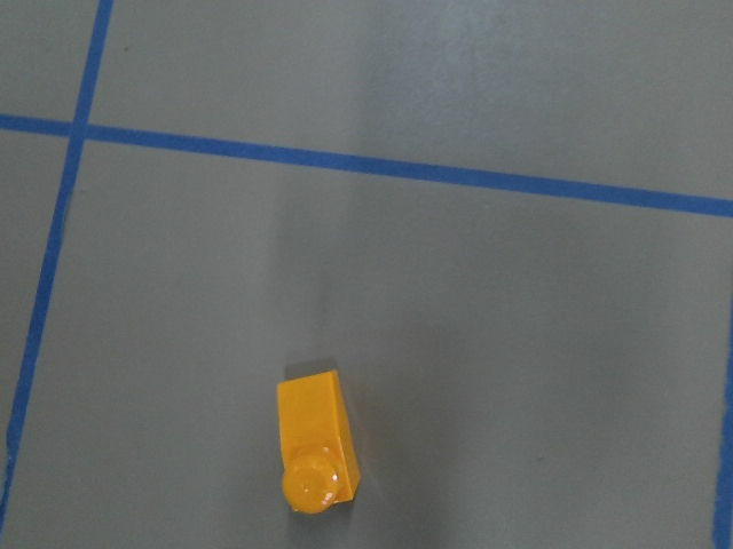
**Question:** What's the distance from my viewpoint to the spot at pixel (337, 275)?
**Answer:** Roughly 31.0 centimetres from the viewpoint.

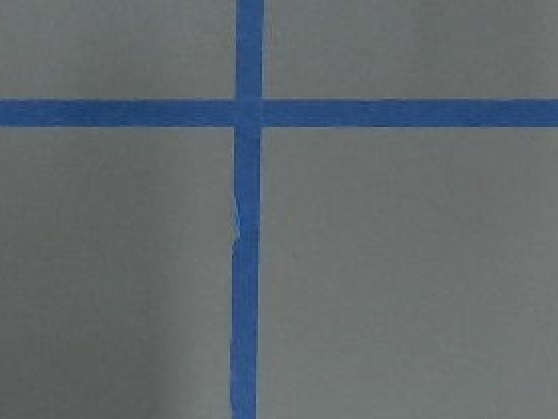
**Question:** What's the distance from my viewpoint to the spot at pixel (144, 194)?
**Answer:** Roughly 33.7 centimetres from the viewpoint.

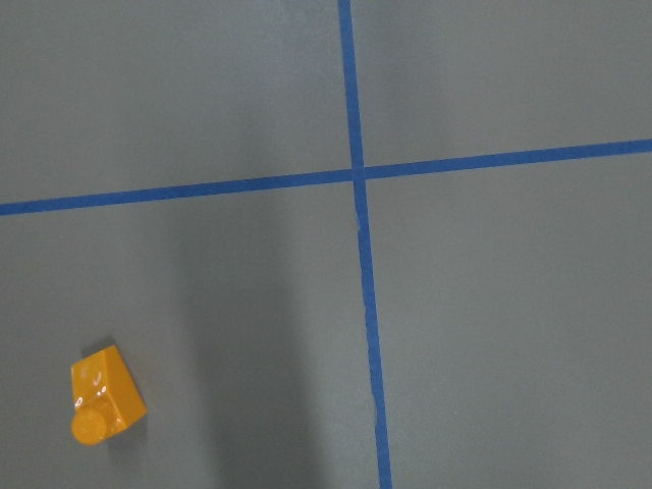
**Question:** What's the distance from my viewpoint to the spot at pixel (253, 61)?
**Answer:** Roughly 38.6 centimetres from the viewpoint.

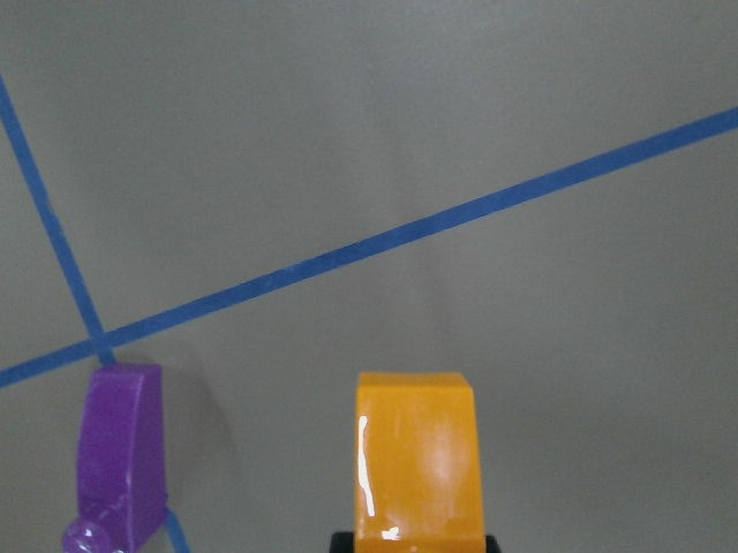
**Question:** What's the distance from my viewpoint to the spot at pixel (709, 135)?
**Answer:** Roughly 26.3 centimetres from the viewpoint.

